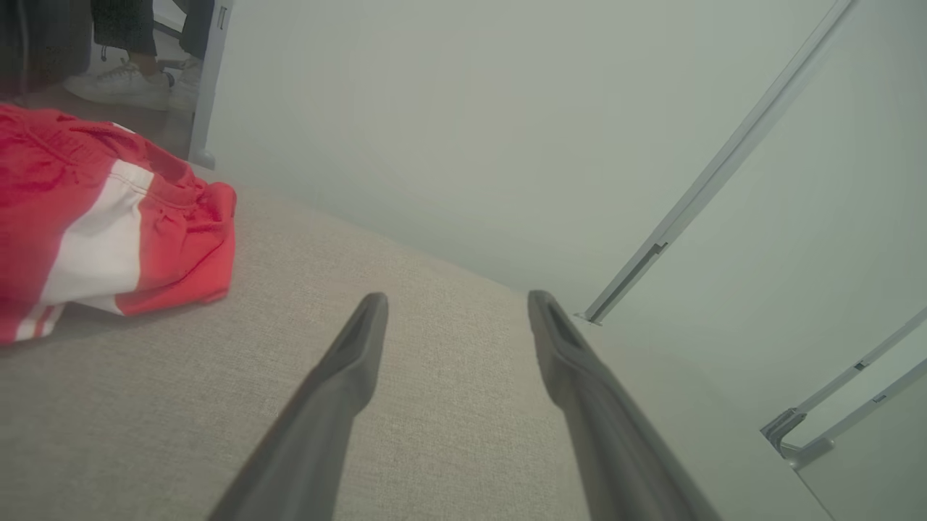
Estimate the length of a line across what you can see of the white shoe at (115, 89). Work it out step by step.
Real size ≈ 13.2 cm
Opposite edges: (114, 103), (119, 66)
Apparent size = √((119 - 114)² + (103 - 66)²) = 37 px
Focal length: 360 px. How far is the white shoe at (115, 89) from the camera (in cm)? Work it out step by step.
Depth = focal length · real size / apparent size = 360 · 13.2 / 37 = 128.4 cm
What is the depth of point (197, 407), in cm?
20.3
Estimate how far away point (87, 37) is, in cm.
111.1
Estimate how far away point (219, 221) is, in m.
0.301
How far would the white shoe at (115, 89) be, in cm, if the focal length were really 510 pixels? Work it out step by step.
Depth = focal length · real size / apparent size = 510 · 13.2 / 37 = 181.9 cm
